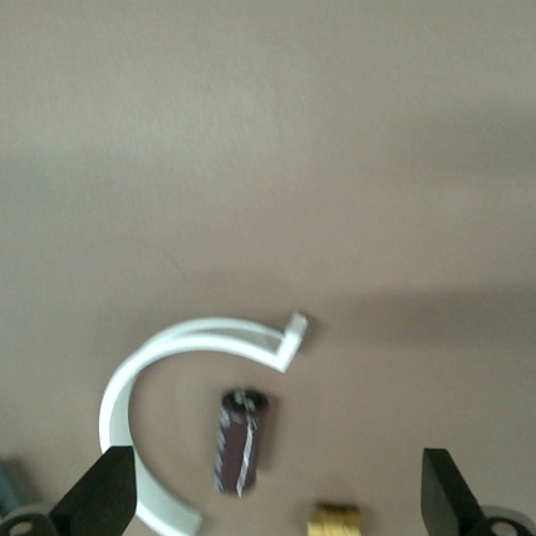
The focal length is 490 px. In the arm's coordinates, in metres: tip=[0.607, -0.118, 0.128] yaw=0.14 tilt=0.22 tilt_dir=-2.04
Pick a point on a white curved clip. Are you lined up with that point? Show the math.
White curved clip: at (131, 385)
Going straight down, the gripper lands at: (320, 334)
Gap right in the image ≈ -0.126 m
Gap up in the image ≈ -0.039 m
Image right, in the arm's axes = (cos(yaw), sin(yaw)) = (cos(0.14), sin(0.14)) = (0.990, 0.140)
Image up, in the arm's axes = (-sin(yaw), cos(yaw)) = (-0.140, 0.990)
Move = gap right · image right + gap up · image up = -0.126 · (0.990, 0.140) + (-0.039) · (-0.140, 0.990) = (-0.119, -0.056) m
Target = tip + move = (0.607, -0.118) + (-0.119, -0.056) = (0.488, -0.174) m
Length of the move = √((-0.119)² + (-0.056)²) = 0.132 m
Lined up (within 0.02 m)? 0.132 ≥ 0.02, so no
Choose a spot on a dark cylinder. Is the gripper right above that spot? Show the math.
Dark cylinder: at (240, 439)
Going straight down, the gripper lands at: (320, 334)
Gap right in the image ≈ -0.047 m
Gap up in the image ≈ -0.060 m
Image right, in the arm's axes = (cos(yaw), sin(yaw)) = (cos(0.14), sin(0.14)) = (0.990, 0.140)
Image up, in the arm's axes = (-sin(yaw), cos(yaw)) = (-0.140, 0.990)
Move = gap right · image right + gap up · image up = -0.047 · (0.990, 0.140) + (-0.060) · (-0.140, 0.990) = (-0.038, -0.066) m
Target = tip + move = (0.607, -0.118) + (-0.038, -0.066) = (0.569, -0.184) m
Length of the move = √((-0.038)² + (-0.066)²) = 0.076 m
Lined up (within 0.02 m)? 0.076 ≥ 0.02, so no
